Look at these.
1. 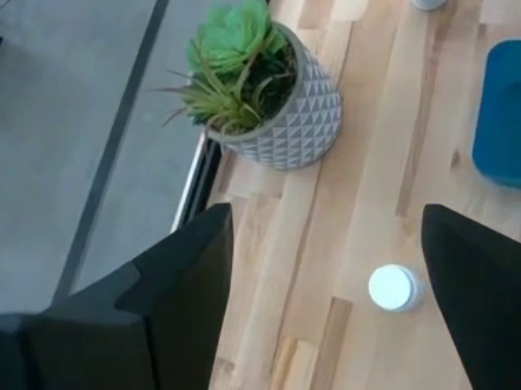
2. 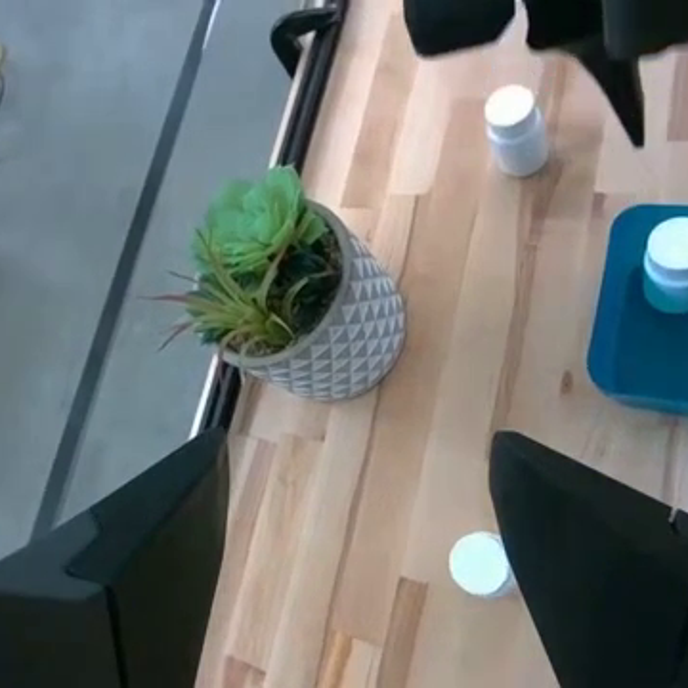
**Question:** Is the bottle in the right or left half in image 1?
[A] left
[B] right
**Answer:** B

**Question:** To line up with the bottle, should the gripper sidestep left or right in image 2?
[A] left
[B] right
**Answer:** B

